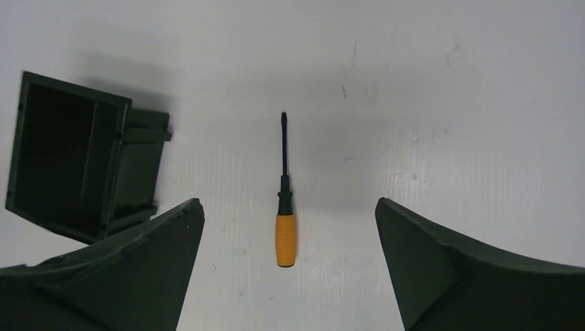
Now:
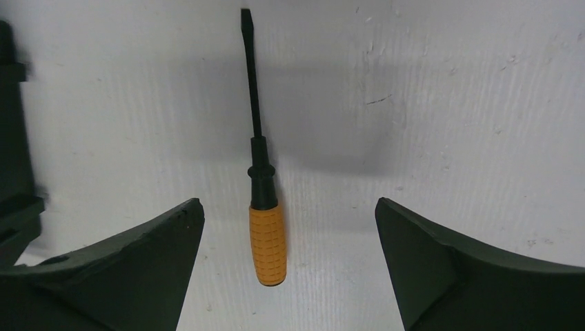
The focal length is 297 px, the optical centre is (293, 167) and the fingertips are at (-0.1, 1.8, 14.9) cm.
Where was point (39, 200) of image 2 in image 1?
[154, 207]
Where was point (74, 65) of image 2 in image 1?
[194, 134]
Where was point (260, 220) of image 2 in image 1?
[282, 221]
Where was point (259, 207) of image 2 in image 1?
[282, 214]
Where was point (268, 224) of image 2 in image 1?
[287, 224]
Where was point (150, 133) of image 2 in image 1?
[226, 172]
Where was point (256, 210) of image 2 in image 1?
[280, 215]
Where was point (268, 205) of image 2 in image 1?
[288, 212]
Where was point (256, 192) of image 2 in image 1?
[281, 205]
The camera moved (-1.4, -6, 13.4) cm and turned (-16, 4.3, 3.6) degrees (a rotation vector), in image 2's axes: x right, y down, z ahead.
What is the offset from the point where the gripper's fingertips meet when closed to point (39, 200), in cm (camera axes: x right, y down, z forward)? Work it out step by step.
In image 1: (154, 207)
Lens distortion: small
Corrected for the turn = (154, 207) rotated by (16, -4.3, -3.6) degrees = (126, 133)
Parallax in x = 126 - 39 = 87 px
Pixels from centre = 126 - 293 = -167 px
Depth = (focal length * move right - pixels from centre * move ahead) / parallax = (297 * (-1.4) - (-167) * 13.4) / 87 = (-415.8 - (-2237.8)) / 87 = 1822 / 87 = 20.9 cm
Right of the camera ~ -18.1 cm
Down from the camera ~ 2.4 cm
Offset = (right, down, depth) - fingertips = (-18.1, 2.4, 20.9) - (-0.1, 1.8, 14.9) = (-18.0, 0.6, 6.0) cm
Between the fingers? no
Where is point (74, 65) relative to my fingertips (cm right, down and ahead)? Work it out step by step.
In image 1: (194, 134)
Lens distortion: small
Corrected for the turn = (194, 134) rotated by (16, -4.3, -3.6) degrees = (155, 51)
Parallax in x = 155 - 74 = 81 px
Pixels from centre = 155 - 293 = -138 px
Depth = (focal length * move right - pixels from centre * move ahead) / parallax = (297 * (-1.4) - (-138) * 13.4) / 81 = (-415.8 - (-1849.2)) / 81 = 1433.4 / 81 = 17.7 cm
Right of the camera ~ -13.2 cm
Down from the camera ~ -6.2 cm
Offset = (right, down, depth) - fingertips = (-13.2, -6.2, 17.7) - (-0.1, 1.8, 14.9) = (-13.1, -8.0, 2.8) cm
Between the fingers? no
